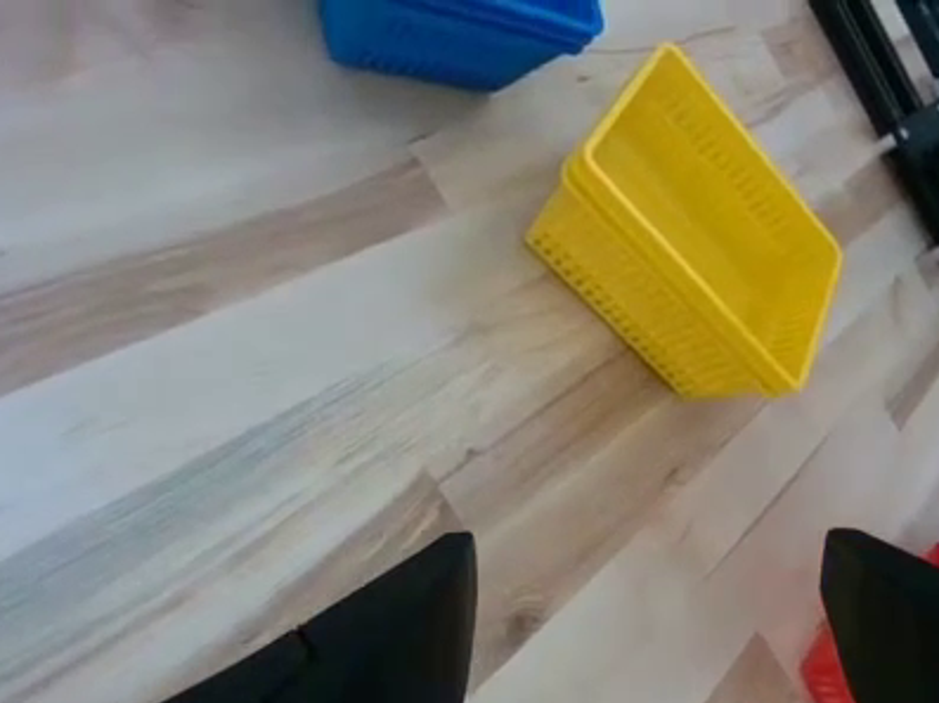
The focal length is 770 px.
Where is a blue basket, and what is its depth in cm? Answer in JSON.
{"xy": [469, 43], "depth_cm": 33.0}
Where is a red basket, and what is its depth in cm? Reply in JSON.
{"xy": [821, 682], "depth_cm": 41.4}
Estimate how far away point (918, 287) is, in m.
0.64
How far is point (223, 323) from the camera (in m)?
0.28
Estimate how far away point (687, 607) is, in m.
0.38
